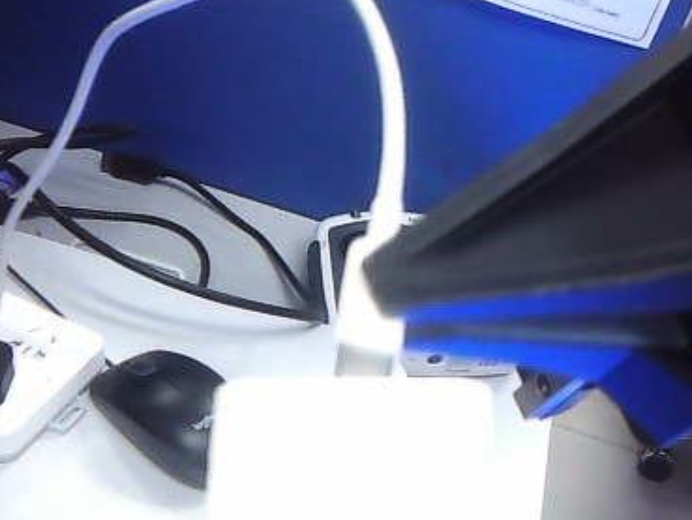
Please report the distance between the lens and the spot at pixel (571,42). I need it in inches.
The image puts the spot at pixel (571,42) at a depth of 25.5in.
Please tell me whether the spot at pixel (655,363) or the spot at pixel (175,139) is farther from the camera.
Checking the spot at pixel (655,363) against the spot at pixel (175,139), the farther from the camera turns out to be the spot at pixel (175,139).
Tell me how far it is between the spot at pixel (411,278) and the spot at pixel (175,139). I need it in inches.
The spot at pixel (175,139) lies at a distance from the spot at pixel (411,278) of about 28.1in.
Relative to the spot at pixel (529,280), how far back does the spot at pixel (561,489) sit in inches?
The extra depth of the spot at pixel (561,489) over the spot at pixel (529,280) is 58.5in.
Which one is deeper in the image, the spot at pixel (411,278) or the spot at pixel (293,323)?
Looking at the spot at pixel (293,323) and the spot at pixel (411,278), the one further back is the spot at pixel (293,323).
